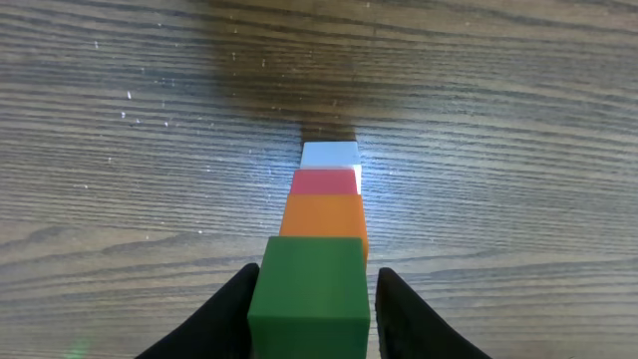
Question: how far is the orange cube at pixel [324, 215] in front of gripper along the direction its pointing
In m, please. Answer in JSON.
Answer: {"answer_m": 0.013}

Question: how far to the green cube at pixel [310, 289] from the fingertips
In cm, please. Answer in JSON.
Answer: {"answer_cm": 2.6}

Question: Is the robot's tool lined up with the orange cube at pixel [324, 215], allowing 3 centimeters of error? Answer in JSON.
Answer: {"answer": true}

